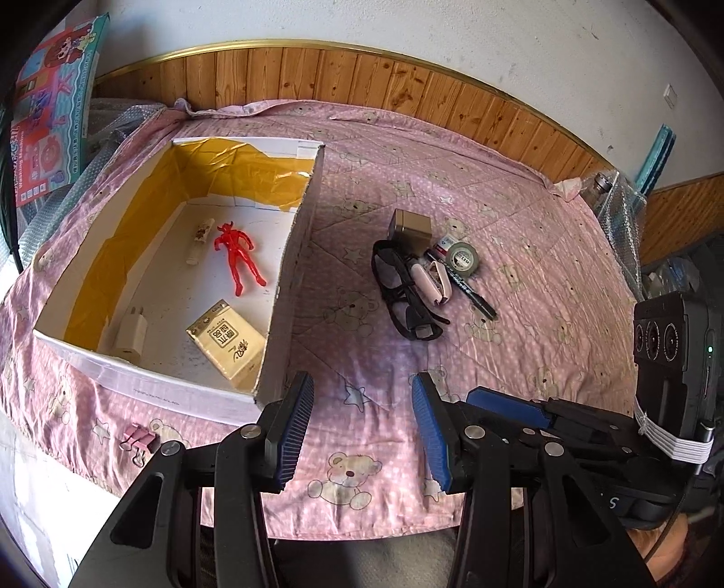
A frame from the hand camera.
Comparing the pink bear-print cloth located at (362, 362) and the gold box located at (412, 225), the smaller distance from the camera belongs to the pink bear-print cloth.
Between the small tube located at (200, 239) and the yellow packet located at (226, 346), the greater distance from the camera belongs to the small tube.
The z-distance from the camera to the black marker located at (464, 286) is 367 mm.
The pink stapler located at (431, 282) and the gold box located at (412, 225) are 83 mm apart.
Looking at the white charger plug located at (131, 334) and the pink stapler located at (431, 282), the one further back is the pink stapler.
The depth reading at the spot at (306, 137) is 525 mm.
